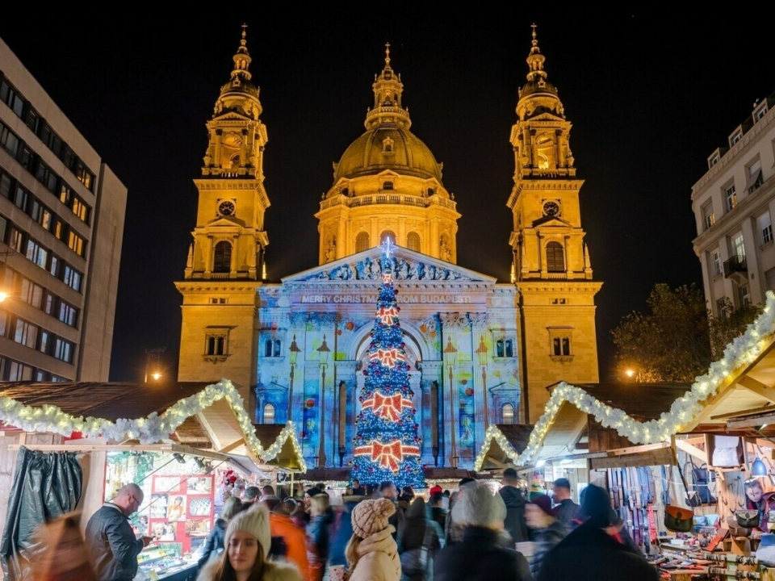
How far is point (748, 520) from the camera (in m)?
9.789
